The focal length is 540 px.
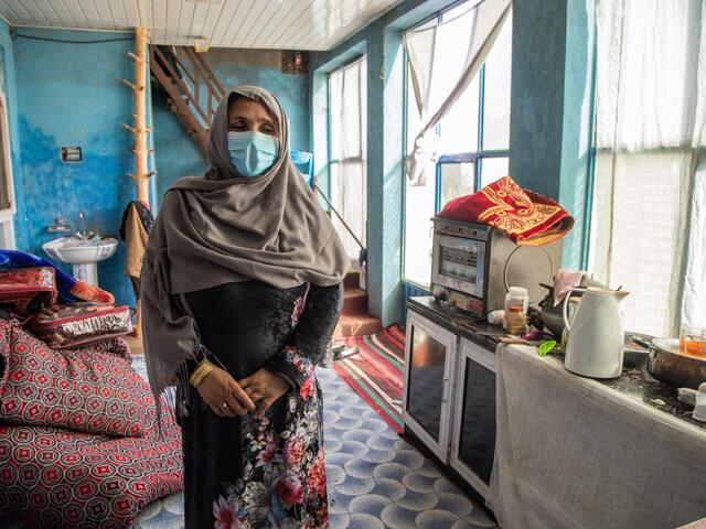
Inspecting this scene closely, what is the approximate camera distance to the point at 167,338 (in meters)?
1.25

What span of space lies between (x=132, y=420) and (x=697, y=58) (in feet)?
8.57

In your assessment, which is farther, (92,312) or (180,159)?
(180,159)

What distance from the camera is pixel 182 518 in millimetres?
2127

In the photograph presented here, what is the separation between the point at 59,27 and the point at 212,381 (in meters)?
4.38

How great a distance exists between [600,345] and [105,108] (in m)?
4.44

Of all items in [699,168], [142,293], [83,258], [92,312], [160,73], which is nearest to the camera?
[142,293]

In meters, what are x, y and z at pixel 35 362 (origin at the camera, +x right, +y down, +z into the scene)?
(-1.24, 0.38, 2.09)

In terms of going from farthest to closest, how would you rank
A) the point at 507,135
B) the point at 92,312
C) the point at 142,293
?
the point at 507,135 > the point at 92,312 > the point at 142,293

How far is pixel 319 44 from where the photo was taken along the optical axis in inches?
207

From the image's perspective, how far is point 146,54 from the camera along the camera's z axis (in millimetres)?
4602

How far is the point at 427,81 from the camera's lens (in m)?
3.91

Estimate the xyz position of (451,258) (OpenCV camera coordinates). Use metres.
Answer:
(0.45, -0.03, 2.42)

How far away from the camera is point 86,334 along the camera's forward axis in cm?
241

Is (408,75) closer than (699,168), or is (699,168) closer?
(699,168)

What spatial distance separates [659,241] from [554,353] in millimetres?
729

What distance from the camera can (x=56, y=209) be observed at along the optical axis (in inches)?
179

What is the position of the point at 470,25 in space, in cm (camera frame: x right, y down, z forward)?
(75, -153, 343)

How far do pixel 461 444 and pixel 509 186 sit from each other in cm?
112

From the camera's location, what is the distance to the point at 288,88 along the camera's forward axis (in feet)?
20.5

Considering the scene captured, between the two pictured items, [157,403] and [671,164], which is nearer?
[157,403]

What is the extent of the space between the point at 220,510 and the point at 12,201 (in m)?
3.75

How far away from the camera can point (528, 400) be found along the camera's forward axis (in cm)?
175
